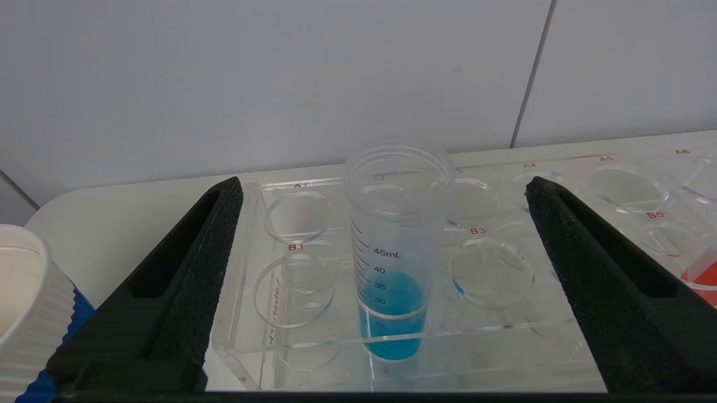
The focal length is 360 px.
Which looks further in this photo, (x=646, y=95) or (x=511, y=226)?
(x=646, y=95)

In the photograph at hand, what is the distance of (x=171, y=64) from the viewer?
0.237 metres

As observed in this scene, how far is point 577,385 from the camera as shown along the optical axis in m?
0.183

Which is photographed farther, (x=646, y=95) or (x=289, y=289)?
(x=646, y=95)

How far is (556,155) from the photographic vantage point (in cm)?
29.8

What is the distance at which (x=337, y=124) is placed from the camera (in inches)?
11.04

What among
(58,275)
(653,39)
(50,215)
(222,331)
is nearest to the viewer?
(58,275)

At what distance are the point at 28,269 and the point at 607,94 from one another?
0.376m

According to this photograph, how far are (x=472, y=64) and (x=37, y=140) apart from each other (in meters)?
0.325

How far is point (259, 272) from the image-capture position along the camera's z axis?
0.235m

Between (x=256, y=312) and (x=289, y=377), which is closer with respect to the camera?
(x=289, y=377)

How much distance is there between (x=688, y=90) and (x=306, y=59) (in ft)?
1.001

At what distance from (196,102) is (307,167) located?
0.095 m

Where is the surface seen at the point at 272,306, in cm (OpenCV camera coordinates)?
(-4.9, 6.4, 21.5)

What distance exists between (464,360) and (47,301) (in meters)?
0.189

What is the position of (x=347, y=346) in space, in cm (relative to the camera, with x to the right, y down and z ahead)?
(-0.4, 8.1, 19.8)

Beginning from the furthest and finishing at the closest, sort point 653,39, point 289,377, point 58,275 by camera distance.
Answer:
point 653,39
point 289,377
point 58,275

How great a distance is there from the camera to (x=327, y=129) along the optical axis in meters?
0.282

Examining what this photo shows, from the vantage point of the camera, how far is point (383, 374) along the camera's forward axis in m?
0.192

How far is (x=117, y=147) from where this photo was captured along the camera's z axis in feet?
0.917

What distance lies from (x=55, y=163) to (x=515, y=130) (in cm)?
37.3

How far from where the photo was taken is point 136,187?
0.996 feet

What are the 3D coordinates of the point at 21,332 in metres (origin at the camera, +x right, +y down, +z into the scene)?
(-0.113, 0.045, 0.121)
